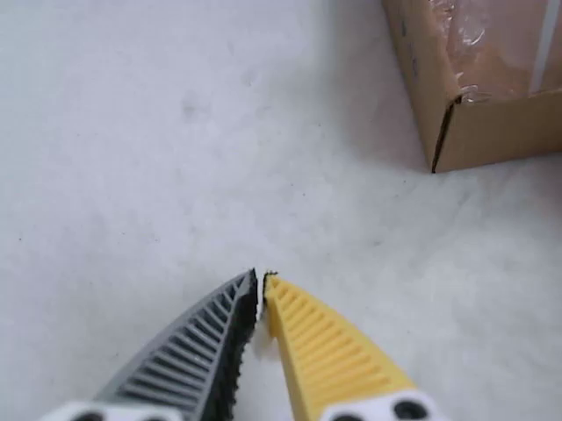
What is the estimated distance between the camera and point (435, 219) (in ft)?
0.54

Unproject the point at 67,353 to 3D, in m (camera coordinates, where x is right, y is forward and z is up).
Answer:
(-0.097, 0.179, -0.064)

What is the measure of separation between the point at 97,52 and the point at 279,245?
7.15 inches

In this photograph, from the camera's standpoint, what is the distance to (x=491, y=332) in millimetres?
145

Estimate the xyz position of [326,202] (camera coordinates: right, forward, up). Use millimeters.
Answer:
(20, 178, 4)

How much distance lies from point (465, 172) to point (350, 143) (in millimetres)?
51

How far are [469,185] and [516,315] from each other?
54 mm

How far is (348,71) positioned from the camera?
0.20m

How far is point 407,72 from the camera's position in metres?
0.19

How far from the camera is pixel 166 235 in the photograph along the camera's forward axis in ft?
0.62

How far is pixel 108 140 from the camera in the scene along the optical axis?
0.22 metres

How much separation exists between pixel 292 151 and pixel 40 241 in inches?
5.44

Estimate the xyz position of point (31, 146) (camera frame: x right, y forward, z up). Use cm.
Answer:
(-14.8, 23.4, 3.9)

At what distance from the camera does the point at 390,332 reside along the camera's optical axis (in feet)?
0.50

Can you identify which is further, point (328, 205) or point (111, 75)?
point (111, 75)

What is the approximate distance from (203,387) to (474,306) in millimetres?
109

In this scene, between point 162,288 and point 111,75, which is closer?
point 162,288

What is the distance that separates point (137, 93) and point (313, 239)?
5.47 inches

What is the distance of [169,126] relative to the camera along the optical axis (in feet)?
0.71

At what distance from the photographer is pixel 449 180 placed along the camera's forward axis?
17.0cm

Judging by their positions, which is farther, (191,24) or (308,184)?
(191,24)
